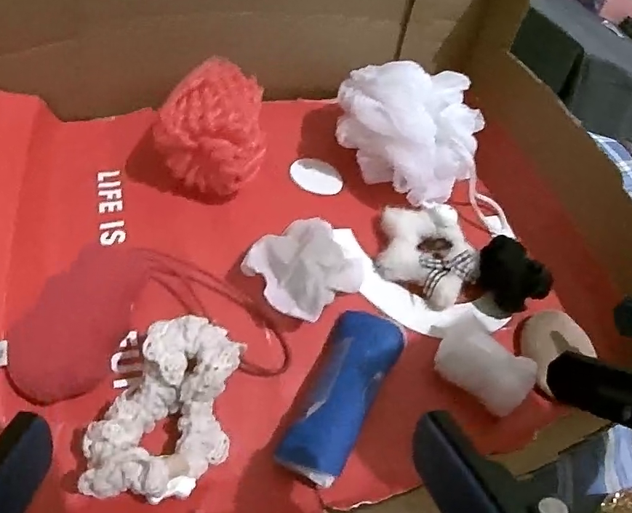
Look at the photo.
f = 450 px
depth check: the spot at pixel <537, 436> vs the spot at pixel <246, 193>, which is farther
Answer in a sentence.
It's the spot at pixel <246, 193>.

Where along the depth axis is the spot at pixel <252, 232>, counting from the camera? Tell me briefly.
Approximately 22.4 cm.

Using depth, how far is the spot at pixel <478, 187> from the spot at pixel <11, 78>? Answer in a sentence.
That's roughly 31.2 cm.

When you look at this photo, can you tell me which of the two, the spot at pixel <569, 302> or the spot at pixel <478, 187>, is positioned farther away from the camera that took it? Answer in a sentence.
That would be the spot at pixel <478, 187>.

